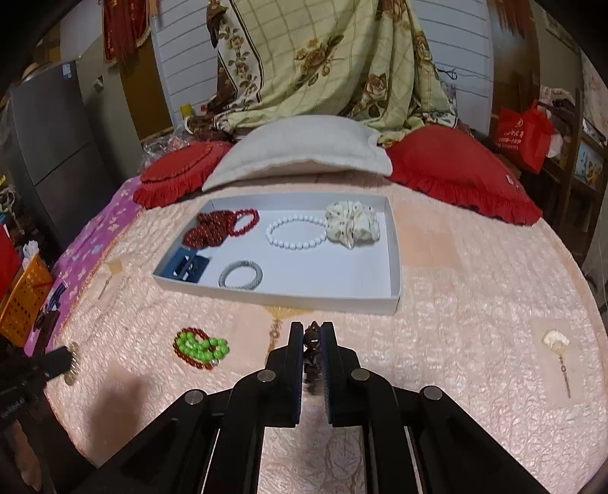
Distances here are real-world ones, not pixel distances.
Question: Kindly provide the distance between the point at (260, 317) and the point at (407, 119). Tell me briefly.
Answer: Roughly 99.3 centimetres in a straight line.

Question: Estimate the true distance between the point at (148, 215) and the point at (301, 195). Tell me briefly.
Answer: About 41.6 centimetres.

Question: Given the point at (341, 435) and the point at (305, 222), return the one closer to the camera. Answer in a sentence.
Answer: The nearer one is the point at (341, 435).

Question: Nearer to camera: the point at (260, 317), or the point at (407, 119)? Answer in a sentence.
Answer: The point at (260, 317) sits closer.

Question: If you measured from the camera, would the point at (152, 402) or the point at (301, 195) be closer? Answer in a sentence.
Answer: The point at (152, 402) sits closer.

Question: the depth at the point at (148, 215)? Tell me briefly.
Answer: Depth: 49.6 centimetres.

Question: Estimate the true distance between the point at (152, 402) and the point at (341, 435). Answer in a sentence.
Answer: That's roughly 20.9 centimetres.

